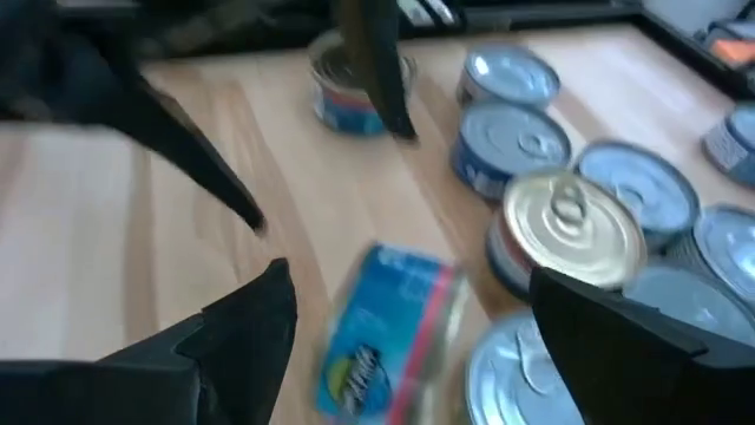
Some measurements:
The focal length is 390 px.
[request] Tell me the sideways distance I'd have to cover to line up with the top lid located at 575,229. Answer in m. Round it. Tell me briefly.
[reply] Roughly 0.11 m right for the top lid located at 575,229.
[request] Should the hand be moved left or right to match up with the silver-lidded tin located at 507,74? Tell me briefly.
[reply] Right, no doubt.
[request] For alignment with the silver-lidded tin located at 507,74, how much vertical motion in the tool frame does the gripper need in m? Round it. Tell me briefly.
[reply] Looks like 0.05 m up.
[request] How far ahead, along the approach direction, is the silver-lidded tin located at 507,74 from the gripper fingers in m? Round it. Tell me briefly.
[reply] 0.26 m more.
